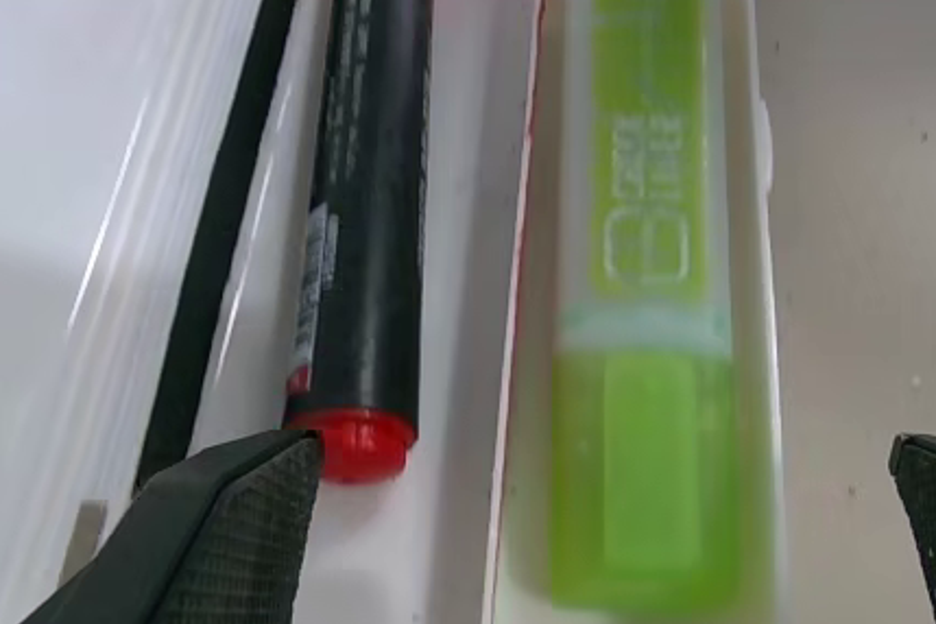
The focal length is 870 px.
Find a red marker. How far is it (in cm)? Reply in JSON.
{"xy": [356, 367], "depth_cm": 11.8}
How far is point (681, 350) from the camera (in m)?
0.120
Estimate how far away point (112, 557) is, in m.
0.067
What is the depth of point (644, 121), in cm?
13.3
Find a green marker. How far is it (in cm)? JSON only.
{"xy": [646, 526], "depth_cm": 11.1}
